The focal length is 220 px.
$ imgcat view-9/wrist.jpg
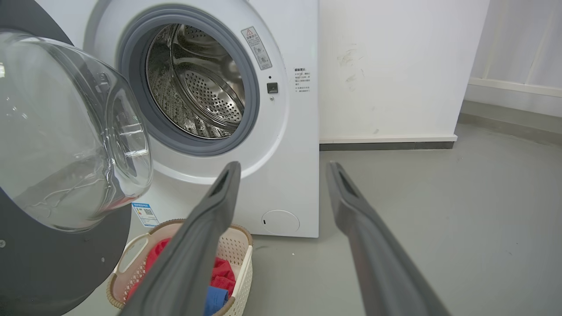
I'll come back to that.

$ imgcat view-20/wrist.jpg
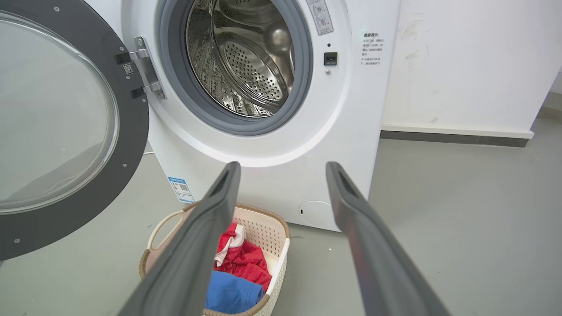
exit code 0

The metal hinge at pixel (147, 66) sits 49.4cm from the camera.
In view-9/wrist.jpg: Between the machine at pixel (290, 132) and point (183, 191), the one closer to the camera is the machine at pixel (290, 132).
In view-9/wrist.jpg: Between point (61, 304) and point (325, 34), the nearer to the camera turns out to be point (61, 304).
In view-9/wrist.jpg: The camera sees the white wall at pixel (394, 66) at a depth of 91.0cm.
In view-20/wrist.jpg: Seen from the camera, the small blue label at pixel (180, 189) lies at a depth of 72.1cm.
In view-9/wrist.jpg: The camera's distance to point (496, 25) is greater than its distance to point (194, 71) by 25.6cm.
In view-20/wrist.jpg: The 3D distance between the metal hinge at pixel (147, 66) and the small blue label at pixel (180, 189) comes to 39.0cm.
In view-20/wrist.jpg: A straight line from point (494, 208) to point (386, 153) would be 39.6cm long.
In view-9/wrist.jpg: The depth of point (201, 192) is 61.5cm.
